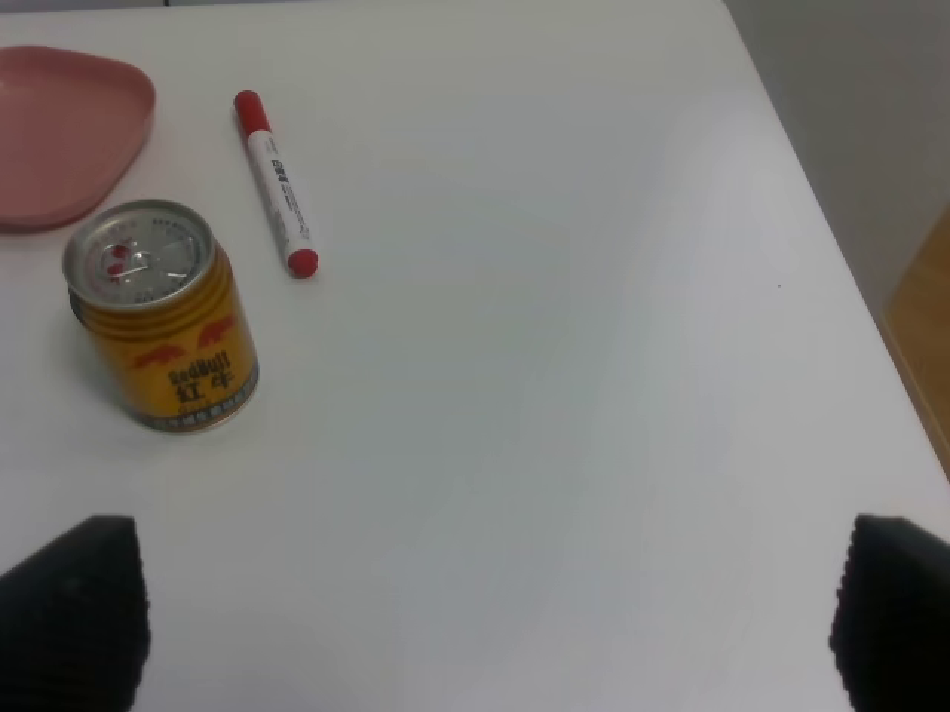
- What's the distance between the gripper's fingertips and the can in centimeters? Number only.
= 29.5
